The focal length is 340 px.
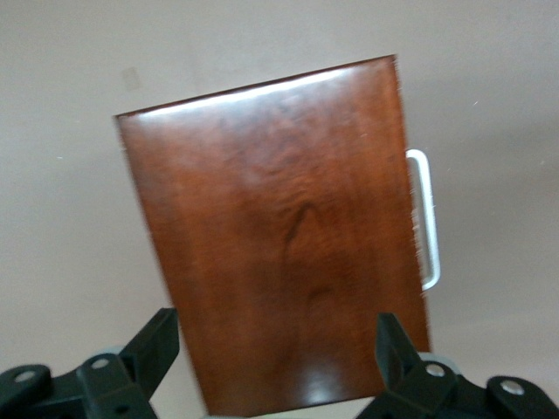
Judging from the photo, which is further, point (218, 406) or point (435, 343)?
point (435, 343)

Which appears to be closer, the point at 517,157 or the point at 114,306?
the point at 517,157

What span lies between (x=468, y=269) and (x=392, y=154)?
1.151 ft

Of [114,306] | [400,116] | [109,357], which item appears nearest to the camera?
[109,357]

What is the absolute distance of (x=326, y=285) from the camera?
34.3 centimetres

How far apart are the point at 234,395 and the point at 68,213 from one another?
0.394 m

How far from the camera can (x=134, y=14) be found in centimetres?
47.6

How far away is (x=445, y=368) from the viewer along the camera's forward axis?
0.103 meters

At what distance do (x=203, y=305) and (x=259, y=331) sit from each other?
0.214 feet

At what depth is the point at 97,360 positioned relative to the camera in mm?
111

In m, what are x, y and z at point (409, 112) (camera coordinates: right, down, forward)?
(0.188, -0.150, 0.500)

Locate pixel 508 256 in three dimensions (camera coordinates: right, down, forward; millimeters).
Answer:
(370, 70, 548)

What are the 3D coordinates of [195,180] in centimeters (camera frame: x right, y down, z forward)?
(-8.2, -3.1, 31.8)

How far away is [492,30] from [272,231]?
0.434m

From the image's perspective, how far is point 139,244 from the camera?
554 millimetres

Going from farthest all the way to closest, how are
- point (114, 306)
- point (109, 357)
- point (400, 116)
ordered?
1. point (114, 306)
2. point (400, 116)
3. point (109, 357)

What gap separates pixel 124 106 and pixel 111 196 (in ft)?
0.469

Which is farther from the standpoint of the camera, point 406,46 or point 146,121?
point 406,46

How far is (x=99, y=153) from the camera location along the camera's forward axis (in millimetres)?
522

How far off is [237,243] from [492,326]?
0.501 metres

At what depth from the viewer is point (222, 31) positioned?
18.91 inches

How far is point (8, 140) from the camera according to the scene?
518mm

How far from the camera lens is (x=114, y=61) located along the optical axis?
1.611ft
